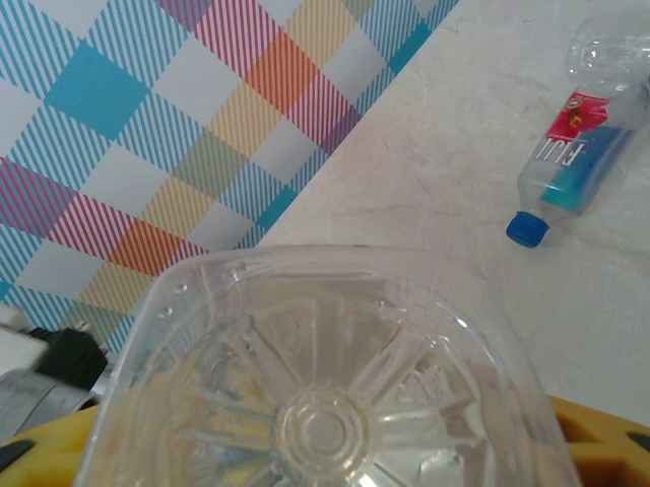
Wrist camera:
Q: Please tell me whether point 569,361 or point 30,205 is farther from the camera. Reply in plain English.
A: Point 30,205 is further.
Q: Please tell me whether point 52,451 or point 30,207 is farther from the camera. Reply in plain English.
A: Point 30,207 is further.
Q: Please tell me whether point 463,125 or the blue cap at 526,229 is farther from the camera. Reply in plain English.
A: Point 463,125 is further.
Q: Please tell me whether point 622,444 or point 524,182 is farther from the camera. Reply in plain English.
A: Point 524,182 is further.
